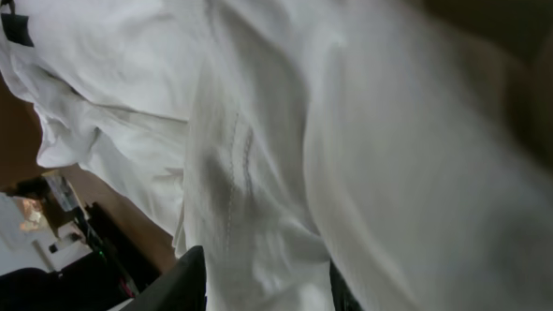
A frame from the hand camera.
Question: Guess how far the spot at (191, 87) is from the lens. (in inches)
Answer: 5.1

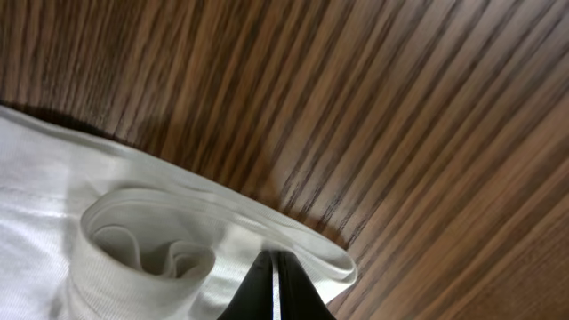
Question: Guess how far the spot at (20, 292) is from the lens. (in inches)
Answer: 4.0

